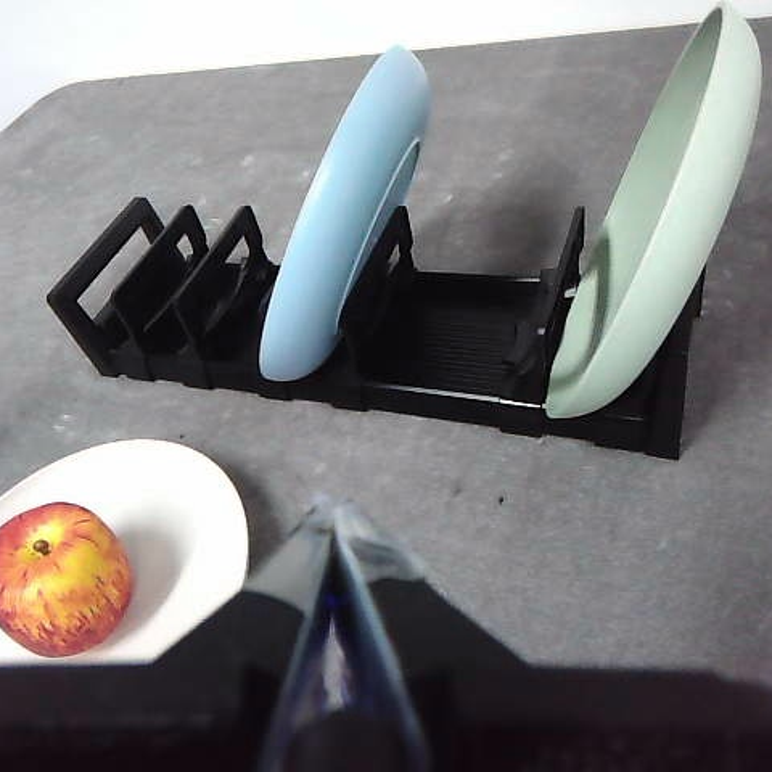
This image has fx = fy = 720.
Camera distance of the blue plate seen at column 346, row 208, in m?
0.33 meters
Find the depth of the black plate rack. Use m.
0.47 meters
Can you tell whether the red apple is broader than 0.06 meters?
yes
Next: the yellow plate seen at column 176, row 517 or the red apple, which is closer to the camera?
the red apple
